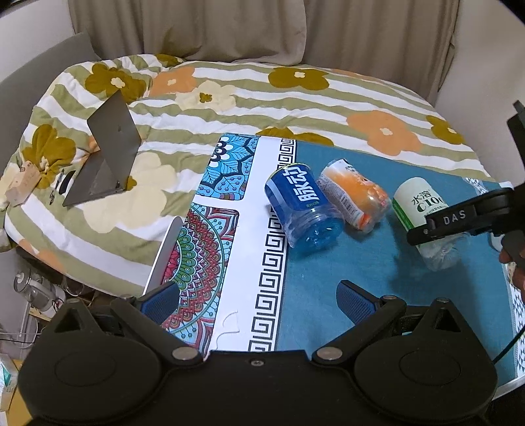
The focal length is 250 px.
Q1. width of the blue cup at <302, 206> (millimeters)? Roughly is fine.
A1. 55 millimeters

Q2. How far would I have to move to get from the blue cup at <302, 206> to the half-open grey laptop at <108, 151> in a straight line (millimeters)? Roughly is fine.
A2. 510 millimeters

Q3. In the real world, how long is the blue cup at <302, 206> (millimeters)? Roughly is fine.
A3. 103 millimeters

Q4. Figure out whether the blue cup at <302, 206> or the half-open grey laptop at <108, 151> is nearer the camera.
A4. the blue cup

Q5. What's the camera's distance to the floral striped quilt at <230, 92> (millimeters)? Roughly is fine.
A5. 879 millimeters

